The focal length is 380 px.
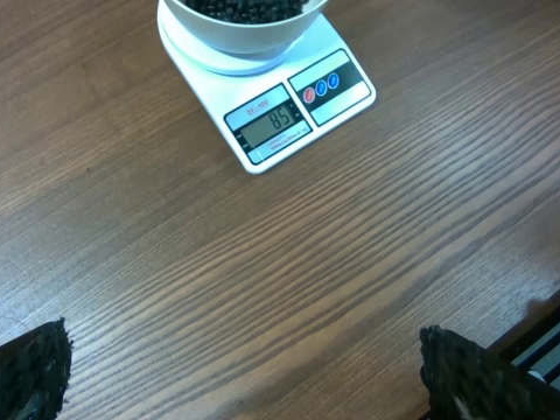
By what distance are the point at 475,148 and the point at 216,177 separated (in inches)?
10.28

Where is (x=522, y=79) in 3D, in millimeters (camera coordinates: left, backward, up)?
(-256, -417, 138)

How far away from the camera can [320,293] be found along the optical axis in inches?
13.59

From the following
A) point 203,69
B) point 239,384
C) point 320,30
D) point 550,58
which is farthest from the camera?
point 550,58

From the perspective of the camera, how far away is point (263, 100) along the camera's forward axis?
0.352m

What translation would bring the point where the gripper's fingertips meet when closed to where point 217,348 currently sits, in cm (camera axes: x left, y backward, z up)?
(4.7, -23.0, -8.6)

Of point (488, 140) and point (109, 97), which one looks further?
point (488, 140)

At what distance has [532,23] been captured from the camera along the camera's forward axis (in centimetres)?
43.3

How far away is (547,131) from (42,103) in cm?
50.8

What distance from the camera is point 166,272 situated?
331 mm

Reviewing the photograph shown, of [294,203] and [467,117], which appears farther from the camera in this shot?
[467,117]

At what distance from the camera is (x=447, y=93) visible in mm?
402

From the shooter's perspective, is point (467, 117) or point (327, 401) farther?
point (467, 117)

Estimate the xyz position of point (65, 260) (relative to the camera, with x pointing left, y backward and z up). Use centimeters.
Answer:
(19.0, -32.1, -4.5)

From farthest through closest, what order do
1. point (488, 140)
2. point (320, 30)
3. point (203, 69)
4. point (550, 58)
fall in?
1. point (550, 58)
2. point (488, 140)
3. point (320, 30)
4. point (203, 69)

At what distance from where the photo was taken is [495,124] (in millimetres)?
402

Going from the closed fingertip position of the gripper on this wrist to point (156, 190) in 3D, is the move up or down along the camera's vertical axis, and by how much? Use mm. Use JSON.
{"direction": "up", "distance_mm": 52}

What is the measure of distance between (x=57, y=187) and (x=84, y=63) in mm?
127

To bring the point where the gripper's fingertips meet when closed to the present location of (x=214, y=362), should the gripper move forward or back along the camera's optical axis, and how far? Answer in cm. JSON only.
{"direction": "forward", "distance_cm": 22.7}

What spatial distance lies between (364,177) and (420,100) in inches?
4.12

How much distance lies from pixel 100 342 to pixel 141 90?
23.6cm

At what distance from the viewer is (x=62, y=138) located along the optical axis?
342mm

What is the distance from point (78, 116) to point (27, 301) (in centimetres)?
17.5

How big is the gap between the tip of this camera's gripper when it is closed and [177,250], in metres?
0.256

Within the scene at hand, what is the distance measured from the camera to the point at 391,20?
41.2cm

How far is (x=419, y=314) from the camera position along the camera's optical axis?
353 mm

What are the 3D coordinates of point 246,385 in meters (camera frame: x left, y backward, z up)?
(0.029, -0.322, -0.151)
